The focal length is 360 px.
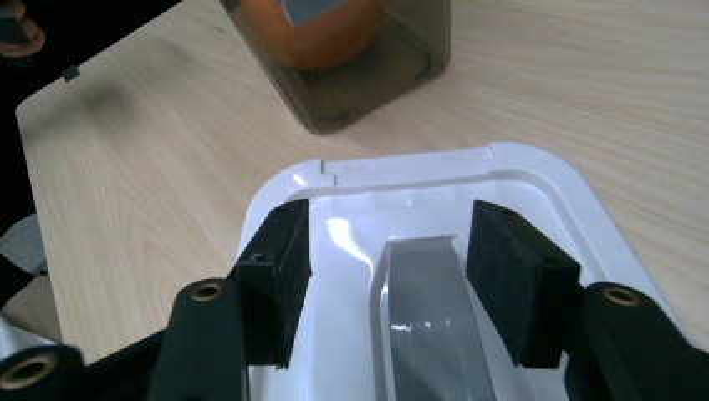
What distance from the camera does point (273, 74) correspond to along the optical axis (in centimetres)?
22.5

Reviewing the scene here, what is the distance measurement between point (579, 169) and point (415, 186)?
9.0 cm

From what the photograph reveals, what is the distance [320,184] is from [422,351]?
0.096 meters

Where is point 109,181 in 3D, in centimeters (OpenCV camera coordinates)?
(-21.7, -1.8, 32.1)

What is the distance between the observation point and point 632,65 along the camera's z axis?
0.224 m

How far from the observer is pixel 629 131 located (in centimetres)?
19.7

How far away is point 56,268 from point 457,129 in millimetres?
309

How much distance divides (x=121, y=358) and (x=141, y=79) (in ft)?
1.530

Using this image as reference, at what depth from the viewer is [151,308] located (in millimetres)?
221

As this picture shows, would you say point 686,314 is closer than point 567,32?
Yes

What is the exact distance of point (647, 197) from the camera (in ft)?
0.566

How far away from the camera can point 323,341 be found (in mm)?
147

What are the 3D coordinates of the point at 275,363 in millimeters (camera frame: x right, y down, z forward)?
(-16, 34, 76)

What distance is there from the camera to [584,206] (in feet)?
0.559

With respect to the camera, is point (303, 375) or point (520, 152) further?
point (520, 152)

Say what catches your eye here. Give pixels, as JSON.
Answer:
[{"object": "grey handle", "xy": [430, 318]}]

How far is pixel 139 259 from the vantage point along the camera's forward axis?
25.0 centimetres
